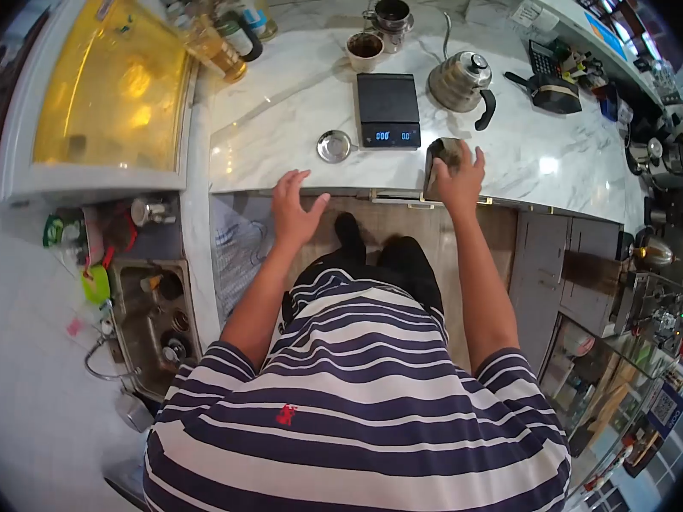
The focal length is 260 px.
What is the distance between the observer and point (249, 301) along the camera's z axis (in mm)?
440

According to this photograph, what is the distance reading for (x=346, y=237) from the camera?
54.98 inches

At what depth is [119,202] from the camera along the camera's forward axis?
52.1cm

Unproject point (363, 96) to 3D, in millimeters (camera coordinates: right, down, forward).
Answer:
(49, -348, 495)

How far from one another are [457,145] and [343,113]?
0.259 m

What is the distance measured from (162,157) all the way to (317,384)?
56.2 centimetres

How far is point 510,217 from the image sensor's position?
1.346 meters

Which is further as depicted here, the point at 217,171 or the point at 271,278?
the point at 217,171

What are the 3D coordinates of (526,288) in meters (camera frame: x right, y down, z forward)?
(1.041, 0.171, 1.202)

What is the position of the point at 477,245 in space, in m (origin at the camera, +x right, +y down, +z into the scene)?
(0.228, -0.020, 0.401)

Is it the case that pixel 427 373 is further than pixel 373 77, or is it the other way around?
pixel 373 77

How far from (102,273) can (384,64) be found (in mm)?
1034

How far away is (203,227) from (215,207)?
0.200 feet

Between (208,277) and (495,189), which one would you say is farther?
(208,277)

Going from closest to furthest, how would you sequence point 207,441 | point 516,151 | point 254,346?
point 207,441, point 254,346, point 516,151

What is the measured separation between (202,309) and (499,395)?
0.685 metres

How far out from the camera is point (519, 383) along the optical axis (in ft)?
0.795

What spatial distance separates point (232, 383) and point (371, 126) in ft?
1.758

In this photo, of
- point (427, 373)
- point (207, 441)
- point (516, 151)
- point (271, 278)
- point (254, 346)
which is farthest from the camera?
point (516, 151)

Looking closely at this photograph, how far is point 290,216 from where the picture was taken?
0.472 m

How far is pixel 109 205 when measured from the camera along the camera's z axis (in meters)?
0.523

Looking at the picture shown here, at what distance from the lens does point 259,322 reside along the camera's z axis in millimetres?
430

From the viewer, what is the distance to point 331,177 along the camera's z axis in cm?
56.3
